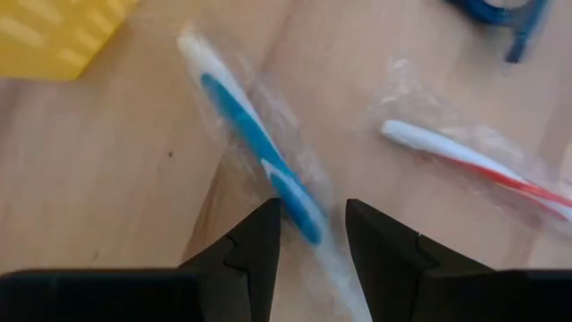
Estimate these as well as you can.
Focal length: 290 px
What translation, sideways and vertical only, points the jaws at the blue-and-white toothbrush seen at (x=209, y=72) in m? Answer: 0.039 m to the left, then 0.051 m up
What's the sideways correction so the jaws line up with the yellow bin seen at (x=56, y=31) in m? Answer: 0.080 m to the left
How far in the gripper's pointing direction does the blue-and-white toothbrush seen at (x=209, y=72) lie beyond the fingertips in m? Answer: 0.015 m
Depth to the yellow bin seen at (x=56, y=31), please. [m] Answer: 0.087 m
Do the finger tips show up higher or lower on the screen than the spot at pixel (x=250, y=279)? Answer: higher
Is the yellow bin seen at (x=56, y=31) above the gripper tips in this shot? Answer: yes
